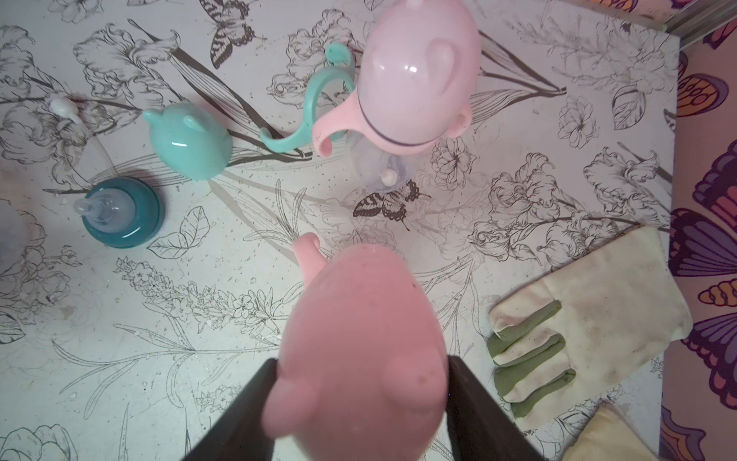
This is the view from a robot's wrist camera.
Which is closest to the camera between the surface at (548, 100) and the surface at (84, 120)?
surface at (84, 120)
Let me know the depth of the surface at (511, 330). Report lengths in m.
0.278
Distance of the surface at (614, 217) from camera < 0.6 meters? True or false?
true
Estimate the distance between the camera and the surface at (280, 129). Report lengths in m.
0.298
Compute the depth of the surface at (538, 388) in camera coordinates. Report lengths in m.
0.283
Does the gap between the lens and the surface at (539, 422) exceed 0.51 meters? True or false?
false
